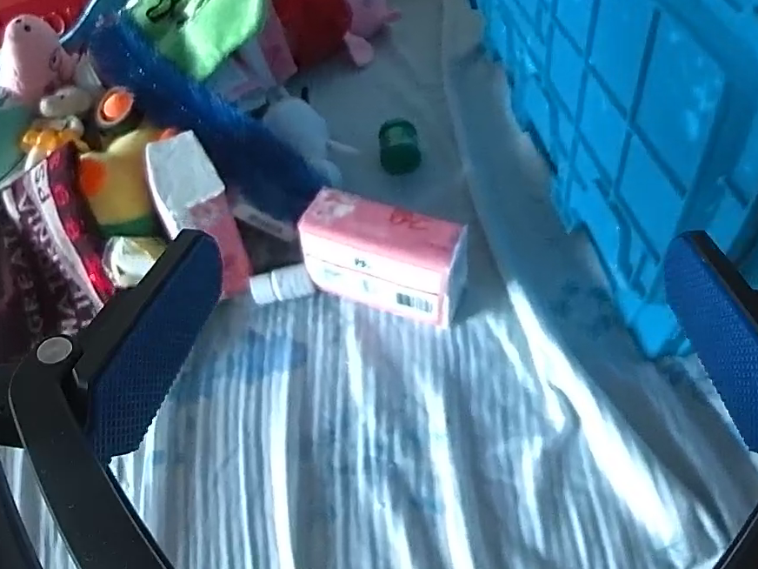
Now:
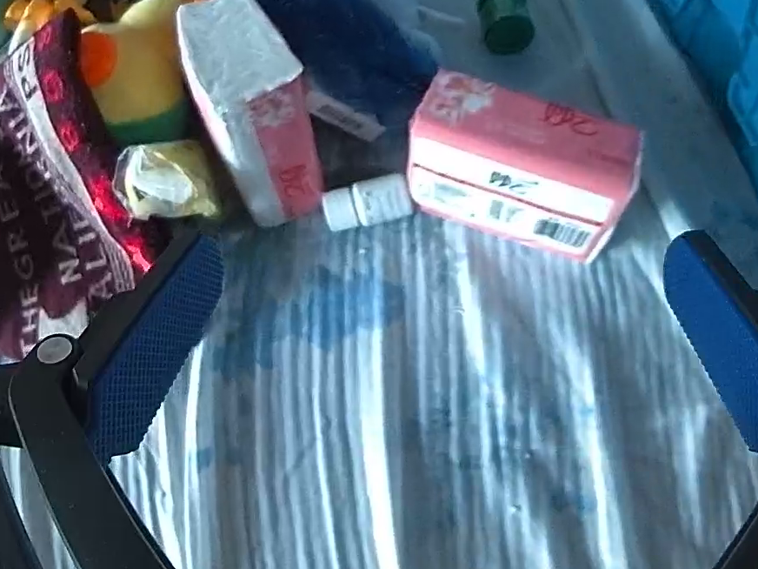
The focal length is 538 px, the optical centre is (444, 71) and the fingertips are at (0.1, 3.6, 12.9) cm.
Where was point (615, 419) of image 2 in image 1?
[463, 444]
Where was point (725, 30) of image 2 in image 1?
[546, 144]
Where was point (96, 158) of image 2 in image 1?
[90, 245]
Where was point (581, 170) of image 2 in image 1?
[416, 255]
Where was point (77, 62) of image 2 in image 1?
[78, 178]
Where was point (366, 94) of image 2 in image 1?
[285, 207]
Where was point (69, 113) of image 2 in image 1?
[72, 213]
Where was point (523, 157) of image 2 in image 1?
[374, 246]
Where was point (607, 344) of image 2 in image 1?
[459, 387]
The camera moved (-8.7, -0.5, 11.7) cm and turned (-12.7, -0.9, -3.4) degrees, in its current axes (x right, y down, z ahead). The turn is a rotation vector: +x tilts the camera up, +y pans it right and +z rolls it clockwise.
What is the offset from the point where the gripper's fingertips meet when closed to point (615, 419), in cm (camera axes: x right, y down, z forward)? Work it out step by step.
Match in image 1: (463, 444)
Lens distortion: too large to triangulate
Depth by eye ≈ 23.4 cm
Right of the camera ≈ 9.2 cm
Down from the camera ≈ 18.7 cm
Offset = (right, down, depth) − fingertips = (9.2, 18.7, 23.4) − (0.1, 3.6, 12.9) = (9.1, 15.1, 10.5) cm
Between the fingers? no
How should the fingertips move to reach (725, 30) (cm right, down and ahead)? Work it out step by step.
Match in image 1: (546, 144)
Lens distortion: too large to triangulate
Depth by eye ≈ 30.3 cm
Right of the camera ≈ 17.6 cm
Down from the camera ≈ -2.5 cm
Offset = (right, down, depth) − fingertips = (17.6, -2.5, 30.3) − (0.1, 3.6, 12.9) = (17.5, -6.1, 17.4) cm
Between the fingers? no
